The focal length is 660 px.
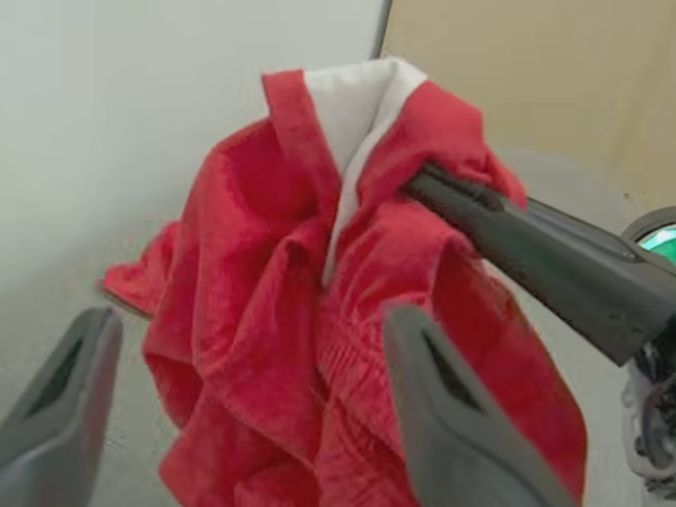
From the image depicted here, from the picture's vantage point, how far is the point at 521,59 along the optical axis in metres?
1.476

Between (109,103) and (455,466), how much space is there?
0.802m

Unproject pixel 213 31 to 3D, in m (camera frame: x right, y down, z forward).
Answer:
(-0.188, -0.338, 0.989)

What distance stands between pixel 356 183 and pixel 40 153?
611 mm

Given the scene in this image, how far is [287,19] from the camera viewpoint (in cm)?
121.9

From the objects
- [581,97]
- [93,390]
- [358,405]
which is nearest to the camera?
[93,390]

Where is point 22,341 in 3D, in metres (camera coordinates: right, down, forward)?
(-0.267, 0.074, 0.522)

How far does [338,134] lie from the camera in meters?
0.206

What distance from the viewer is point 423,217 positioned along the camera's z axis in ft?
0.664

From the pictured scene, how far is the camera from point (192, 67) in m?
0.958

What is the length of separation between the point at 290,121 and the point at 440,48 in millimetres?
1408

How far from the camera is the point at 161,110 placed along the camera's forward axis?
914 mm

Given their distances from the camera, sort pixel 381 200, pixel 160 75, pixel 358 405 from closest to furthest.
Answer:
pixel 358 405
pixel 381 200
pixel 160 75

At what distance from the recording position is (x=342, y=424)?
0.599 ft

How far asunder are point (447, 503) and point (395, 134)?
0.460 feet

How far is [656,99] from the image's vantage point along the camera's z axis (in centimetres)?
136.2

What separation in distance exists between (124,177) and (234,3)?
1.138 ft

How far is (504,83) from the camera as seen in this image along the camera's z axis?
4.942 ft

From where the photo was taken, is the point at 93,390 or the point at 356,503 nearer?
the point at 93,390

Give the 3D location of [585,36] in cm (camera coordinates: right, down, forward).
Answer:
(48.4, -43.0, 139.4)

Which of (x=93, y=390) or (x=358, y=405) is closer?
(x=93, y=390)

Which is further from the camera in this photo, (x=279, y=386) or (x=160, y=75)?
(x=160, y=75)

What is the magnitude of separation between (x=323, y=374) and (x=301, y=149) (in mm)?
70
